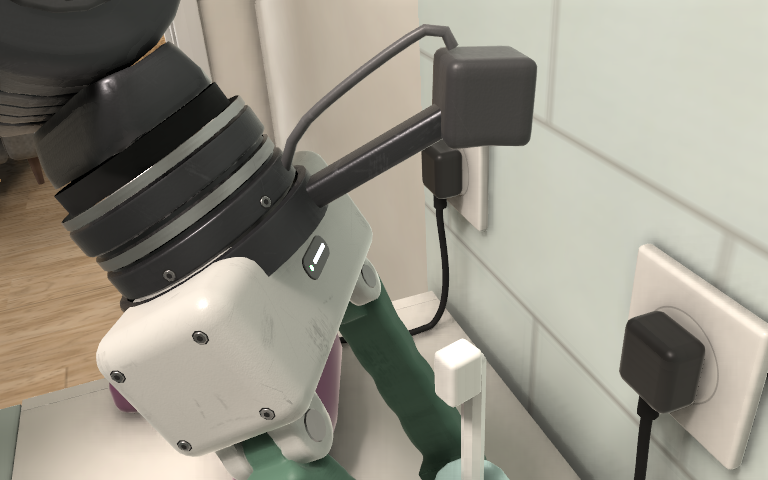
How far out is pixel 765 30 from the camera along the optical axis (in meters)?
0.265

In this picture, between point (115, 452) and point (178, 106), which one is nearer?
point (178, 106)

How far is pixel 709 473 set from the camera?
0.356 metres

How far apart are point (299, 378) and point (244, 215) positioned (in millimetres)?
45

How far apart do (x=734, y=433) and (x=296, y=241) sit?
246 mm

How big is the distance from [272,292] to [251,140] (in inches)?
1.68

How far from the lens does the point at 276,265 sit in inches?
7.25

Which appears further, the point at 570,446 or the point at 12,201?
the point at 12,201

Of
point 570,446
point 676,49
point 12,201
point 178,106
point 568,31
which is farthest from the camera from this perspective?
point 12,201

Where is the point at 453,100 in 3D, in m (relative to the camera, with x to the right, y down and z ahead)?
(0.018, -0.036, 0.177)

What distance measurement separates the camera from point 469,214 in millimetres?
552

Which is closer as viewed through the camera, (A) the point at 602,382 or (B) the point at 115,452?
(A) the point at 602,382

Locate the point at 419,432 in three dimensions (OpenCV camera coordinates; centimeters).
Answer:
(1.4, 7.8, 27.7)

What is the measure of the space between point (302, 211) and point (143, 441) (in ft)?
1.349

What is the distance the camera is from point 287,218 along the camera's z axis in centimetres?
18.7

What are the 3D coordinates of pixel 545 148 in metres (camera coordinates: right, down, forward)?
(0.103, -0.059, 0.437)

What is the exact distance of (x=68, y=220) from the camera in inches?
7.94

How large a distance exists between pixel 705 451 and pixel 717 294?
96 mm

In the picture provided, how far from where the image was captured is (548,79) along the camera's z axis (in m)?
0.415

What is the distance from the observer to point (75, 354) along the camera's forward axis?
195.4cm

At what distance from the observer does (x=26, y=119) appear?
189 millimetres

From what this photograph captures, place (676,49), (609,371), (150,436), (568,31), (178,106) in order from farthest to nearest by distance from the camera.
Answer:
(150,436)
(609,371)
(568,31)
(676,49)
(178,106)

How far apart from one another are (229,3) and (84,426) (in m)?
0.992
